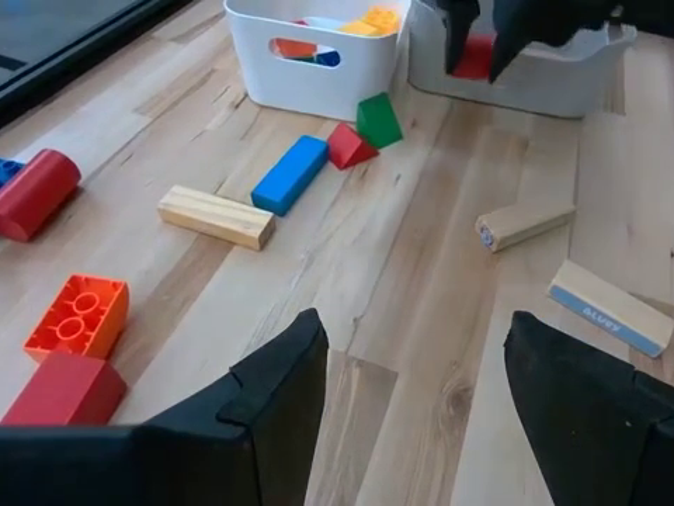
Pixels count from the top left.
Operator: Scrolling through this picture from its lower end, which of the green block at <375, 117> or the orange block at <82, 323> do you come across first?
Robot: The orange block.
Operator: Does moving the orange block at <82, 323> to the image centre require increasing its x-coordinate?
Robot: Yes.
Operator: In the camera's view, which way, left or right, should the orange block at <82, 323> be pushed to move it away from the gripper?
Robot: Left.
